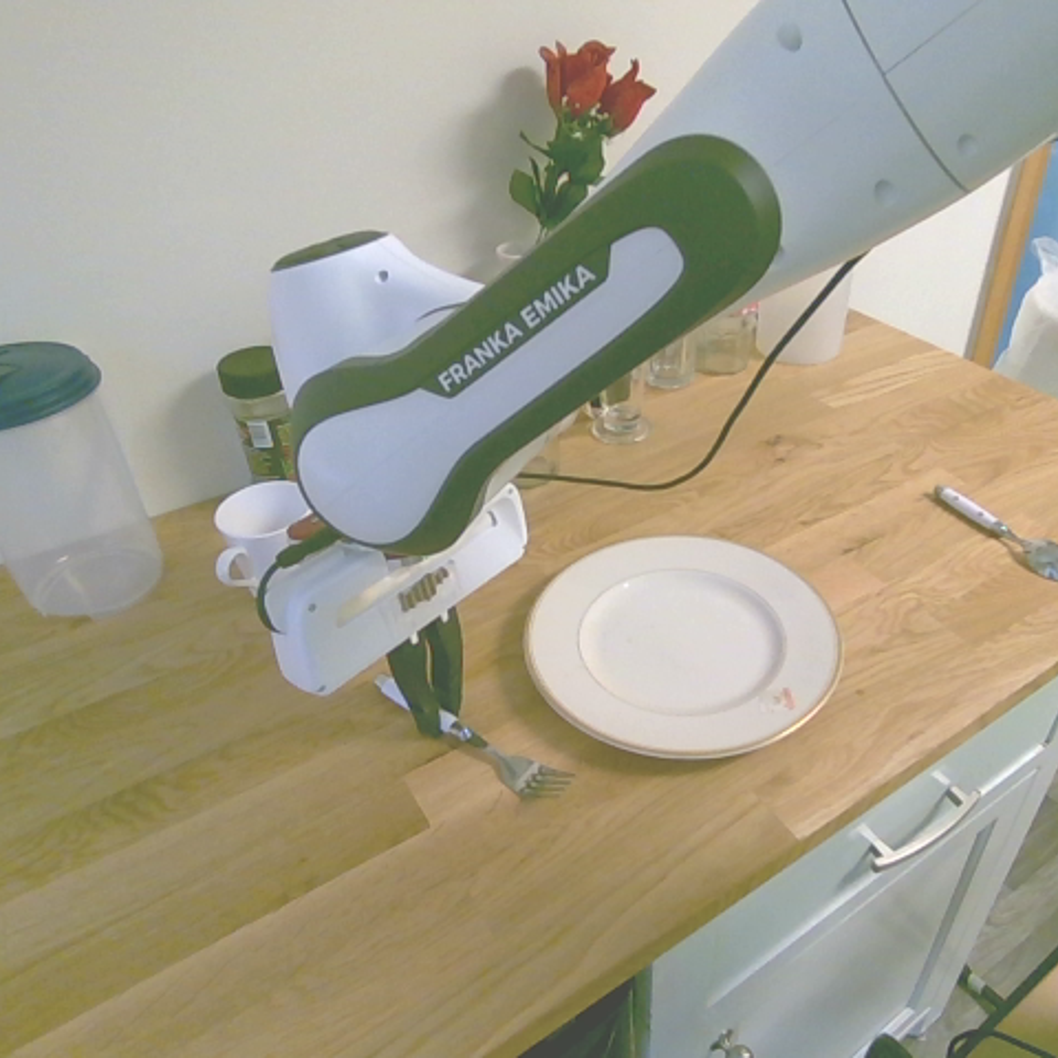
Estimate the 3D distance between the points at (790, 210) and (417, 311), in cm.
22.5
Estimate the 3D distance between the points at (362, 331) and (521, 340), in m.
0.163
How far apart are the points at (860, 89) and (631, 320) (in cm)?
11.0
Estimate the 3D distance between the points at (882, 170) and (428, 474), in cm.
21.6
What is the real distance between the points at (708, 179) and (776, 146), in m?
0.029
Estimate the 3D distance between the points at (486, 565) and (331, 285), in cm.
23.7
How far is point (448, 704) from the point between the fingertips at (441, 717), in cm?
1.3
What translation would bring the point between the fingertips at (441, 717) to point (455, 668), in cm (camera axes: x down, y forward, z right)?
-4.0, -1.8, 1.3
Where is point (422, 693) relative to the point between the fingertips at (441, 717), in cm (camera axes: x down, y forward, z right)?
-2.6, -3.9, -0.7
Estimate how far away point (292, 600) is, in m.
0.505
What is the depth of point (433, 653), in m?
0.629
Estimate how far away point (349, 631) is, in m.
0.538
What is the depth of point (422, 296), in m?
0.459
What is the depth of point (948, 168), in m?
0.313
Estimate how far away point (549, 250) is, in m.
0.325
